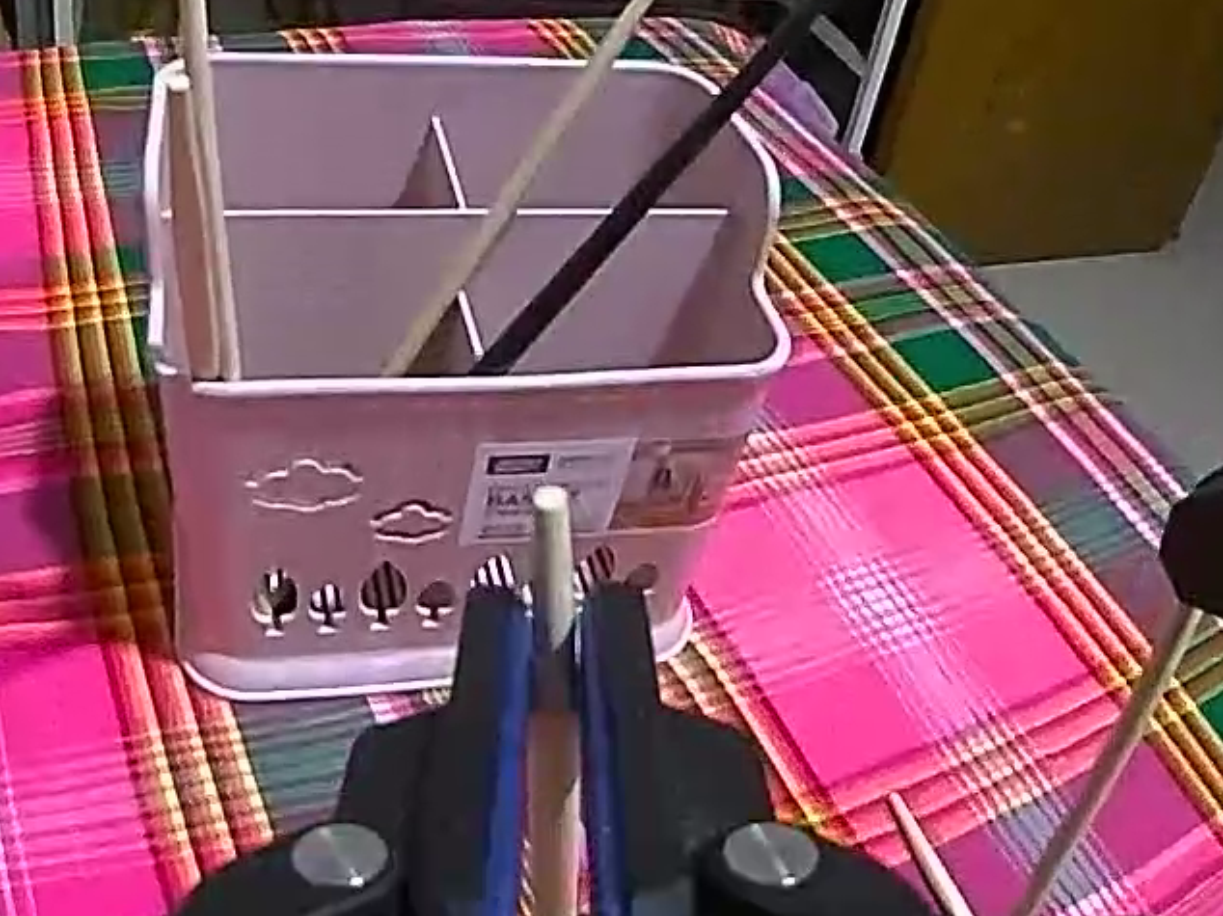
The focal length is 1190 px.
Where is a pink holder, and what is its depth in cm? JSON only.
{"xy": [332, 498], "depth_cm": 26.7}
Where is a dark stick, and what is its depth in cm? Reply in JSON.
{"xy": [622, 218], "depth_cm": 23.6}
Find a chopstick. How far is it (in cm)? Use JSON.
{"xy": [462, 270], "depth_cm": 28.4}
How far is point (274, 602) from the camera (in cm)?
29.1
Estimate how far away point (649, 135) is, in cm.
32.9
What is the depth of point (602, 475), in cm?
28.1
